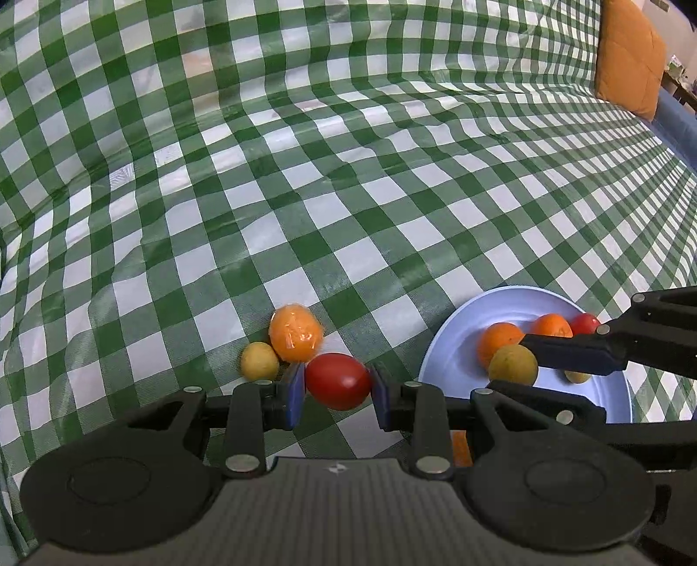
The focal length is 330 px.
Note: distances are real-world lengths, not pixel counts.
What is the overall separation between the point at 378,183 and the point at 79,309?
303 mm

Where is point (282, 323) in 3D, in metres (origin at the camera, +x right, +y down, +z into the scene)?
(-0.037, 0.022, 0.205)

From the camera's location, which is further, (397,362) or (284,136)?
(284,136)

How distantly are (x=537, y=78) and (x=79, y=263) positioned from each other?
33.70 inches

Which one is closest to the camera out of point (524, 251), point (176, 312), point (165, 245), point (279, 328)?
point (279, 328)

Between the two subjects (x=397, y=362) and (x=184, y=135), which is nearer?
(x=397, y=362)

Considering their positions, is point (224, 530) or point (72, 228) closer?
point (224, 530)

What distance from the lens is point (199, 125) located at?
1.086 ft

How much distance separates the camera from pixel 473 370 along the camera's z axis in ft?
0.70

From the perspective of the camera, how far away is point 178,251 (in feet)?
0.82

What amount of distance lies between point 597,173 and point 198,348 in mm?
579

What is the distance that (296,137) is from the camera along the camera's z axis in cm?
32.7

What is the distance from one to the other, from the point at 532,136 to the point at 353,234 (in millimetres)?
364

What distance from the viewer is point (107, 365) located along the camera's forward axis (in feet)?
0.65

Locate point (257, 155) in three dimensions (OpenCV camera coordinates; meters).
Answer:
(-0.086, -0.140, 0.311)

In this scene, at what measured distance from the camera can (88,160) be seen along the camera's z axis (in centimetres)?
27.4

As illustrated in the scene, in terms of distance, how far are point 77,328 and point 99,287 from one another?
1.67 inches

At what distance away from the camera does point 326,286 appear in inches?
9.72

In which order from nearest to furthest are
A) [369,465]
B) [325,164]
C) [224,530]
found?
[224,530] → [369,465] → [325,164]

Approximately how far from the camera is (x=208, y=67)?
287mm

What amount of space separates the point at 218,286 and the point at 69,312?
148 mm

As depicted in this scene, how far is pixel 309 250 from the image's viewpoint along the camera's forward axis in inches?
10.23

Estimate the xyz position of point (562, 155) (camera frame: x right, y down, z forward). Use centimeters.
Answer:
(34.0, -20.5, 37.5)
